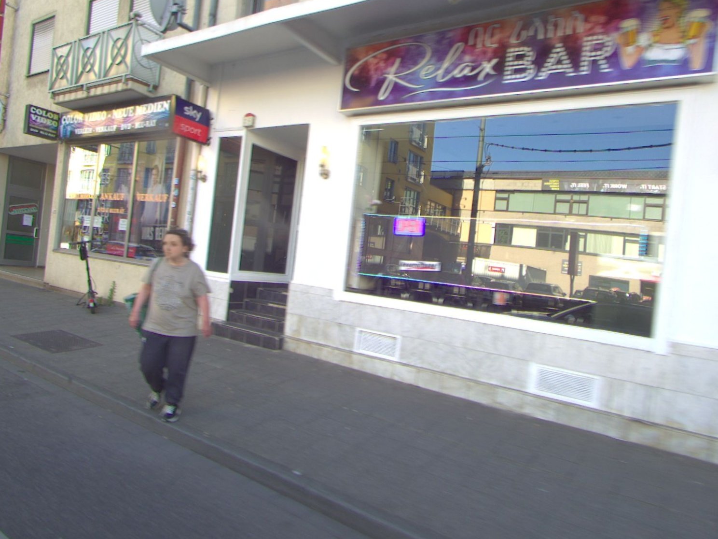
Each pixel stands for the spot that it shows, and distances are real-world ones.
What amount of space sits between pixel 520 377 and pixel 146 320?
11.9 feet

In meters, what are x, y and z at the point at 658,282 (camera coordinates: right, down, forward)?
(2.73, 0.12, 4.25)

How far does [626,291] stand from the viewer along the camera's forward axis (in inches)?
171

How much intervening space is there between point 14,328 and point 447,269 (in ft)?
21.2

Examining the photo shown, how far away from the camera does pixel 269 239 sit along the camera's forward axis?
8.10 meters

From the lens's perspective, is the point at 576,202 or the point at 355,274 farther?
the point at 576,202

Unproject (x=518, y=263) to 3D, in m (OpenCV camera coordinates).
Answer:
(1.70, -0.06, 5.01)

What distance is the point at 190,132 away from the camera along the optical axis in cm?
761

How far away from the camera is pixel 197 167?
7.96m

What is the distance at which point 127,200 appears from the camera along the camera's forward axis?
32.9 ft

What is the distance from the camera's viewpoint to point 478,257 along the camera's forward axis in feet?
17.0

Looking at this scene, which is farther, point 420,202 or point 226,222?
point 420,202

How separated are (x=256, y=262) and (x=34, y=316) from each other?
3811 millimetres

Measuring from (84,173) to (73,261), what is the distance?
211 centimetres

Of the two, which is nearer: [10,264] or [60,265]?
[60,265]

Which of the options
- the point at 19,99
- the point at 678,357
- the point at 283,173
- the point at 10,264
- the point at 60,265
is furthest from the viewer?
the point at 10,264

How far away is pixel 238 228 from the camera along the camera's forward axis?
7.48 metres

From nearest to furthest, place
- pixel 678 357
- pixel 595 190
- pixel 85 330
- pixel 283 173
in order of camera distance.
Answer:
pixel 678 357 < pixel 85 330 < pixel 283 173 < pixel 595 190

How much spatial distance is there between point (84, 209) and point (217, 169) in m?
4.97

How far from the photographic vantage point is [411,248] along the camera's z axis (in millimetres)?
5732

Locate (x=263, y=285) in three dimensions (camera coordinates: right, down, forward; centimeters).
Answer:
(-158, 26, 798)

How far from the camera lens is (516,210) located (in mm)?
10767

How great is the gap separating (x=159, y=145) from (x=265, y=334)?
5049 mm
